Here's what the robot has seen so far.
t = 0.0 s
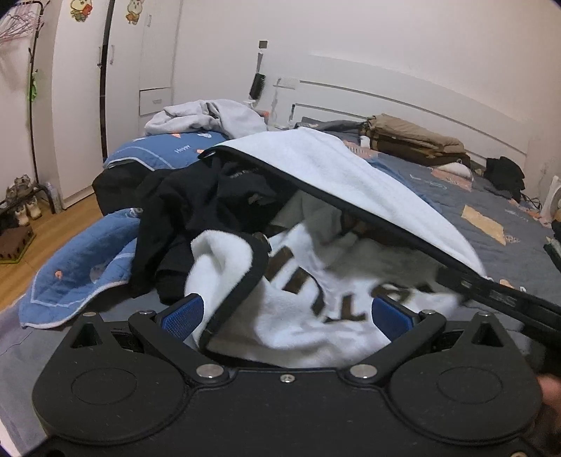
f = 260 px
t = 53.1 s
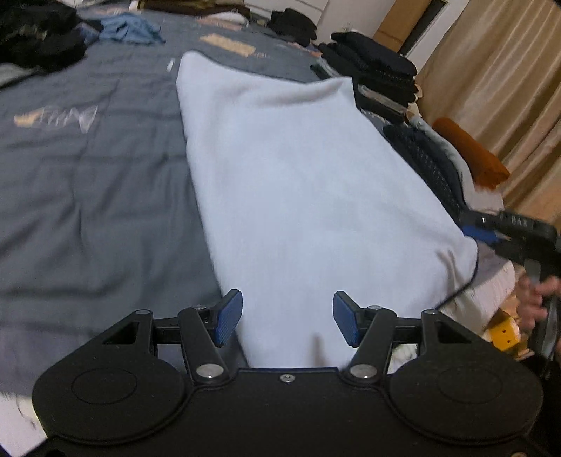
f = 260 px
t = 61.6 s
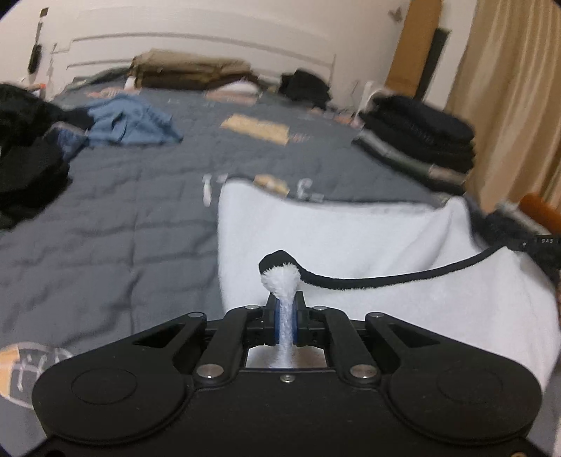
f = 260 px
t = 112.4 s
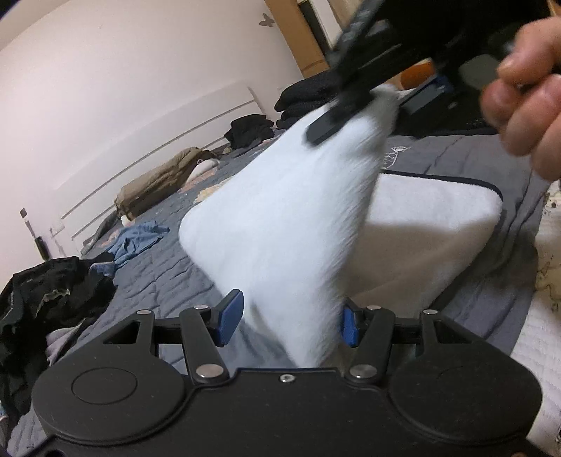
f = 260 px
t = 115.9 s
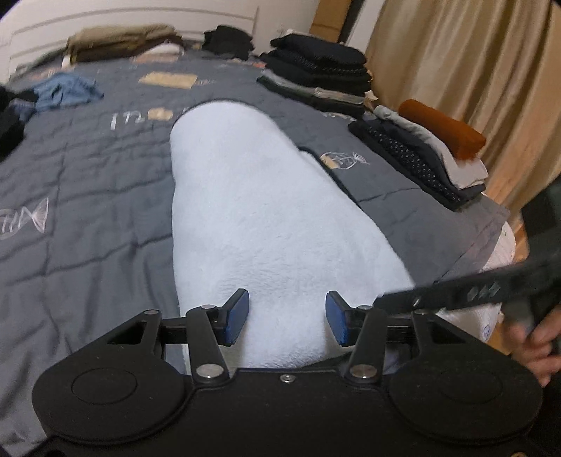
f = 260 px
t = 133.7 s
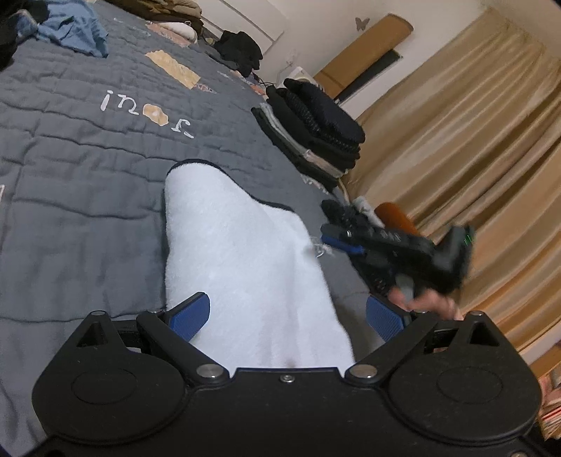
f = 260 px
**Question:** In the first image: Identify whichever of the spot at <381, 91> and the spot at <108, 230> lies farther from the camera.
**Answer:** The spot at <381, 91>

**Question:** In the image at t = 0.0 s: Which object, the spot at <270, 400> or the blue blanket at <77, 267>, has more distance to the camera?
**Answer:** The blue blanket at <77, 267>

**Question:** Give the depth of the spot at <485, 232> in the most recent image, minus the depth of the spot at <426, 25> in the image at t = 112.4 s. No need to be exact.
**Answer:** 106 centimeters

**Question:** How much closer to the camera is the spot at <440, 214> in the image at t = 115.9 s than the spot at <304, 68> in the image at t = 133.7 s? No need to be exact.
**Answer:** 138 centimeters

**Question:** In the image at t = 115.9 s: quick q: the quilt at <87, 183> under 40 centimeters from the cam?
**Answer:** Yep

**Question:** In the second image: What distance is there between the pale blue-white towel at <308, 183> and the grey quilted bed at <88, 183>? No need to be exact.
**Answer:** 25 centimeters

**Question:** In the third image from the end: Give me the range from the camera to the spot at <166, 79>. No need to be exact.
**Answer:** 156 centimeters

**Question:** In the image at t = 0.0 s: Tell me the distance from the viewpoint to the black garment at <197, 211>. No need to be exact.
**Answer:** 31 centimeters

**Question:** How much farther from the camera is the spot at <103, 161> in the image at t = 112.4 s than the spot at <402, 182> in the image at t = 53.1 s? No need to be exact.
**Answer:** 100 centimeters

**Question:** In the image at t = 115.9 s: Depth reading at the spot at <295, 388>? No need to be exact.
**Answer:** 5 centimeters

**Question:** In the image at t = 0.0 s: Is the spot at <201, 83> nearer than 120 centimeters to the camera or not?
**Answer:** Nope

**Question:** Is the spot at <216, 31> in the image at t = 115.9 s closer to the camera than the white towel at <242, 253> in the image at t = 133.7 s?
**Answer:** Nope

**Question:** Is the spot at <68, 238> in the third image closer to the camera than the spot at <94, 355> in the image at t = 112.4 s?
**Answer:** Nope

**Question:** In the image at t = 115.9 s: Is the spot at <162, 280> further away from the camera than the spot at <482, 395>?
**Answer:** Yep

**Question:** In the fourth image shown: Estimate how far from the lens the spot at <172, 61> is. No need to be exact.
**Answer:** 154 centimeters

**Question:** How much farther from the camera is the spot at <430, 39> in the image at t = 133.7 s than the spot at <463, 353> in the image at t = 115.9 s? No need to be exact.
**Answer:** 133 centimeters

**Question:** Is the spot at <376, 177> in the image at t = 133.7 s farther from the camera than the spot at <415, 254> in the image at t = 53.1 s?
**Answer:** Yep

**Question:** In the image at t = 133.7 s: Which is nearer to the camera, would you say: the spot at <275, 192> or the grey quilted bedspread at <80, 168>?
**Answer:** The grey quilted bedspread at <80, 168>

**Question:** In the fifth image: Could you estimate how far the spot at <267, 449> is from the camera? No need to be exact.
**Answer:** 4 centimeters

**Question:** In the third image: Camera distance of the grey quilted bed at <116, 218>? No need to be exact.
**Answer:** 25 centimeters

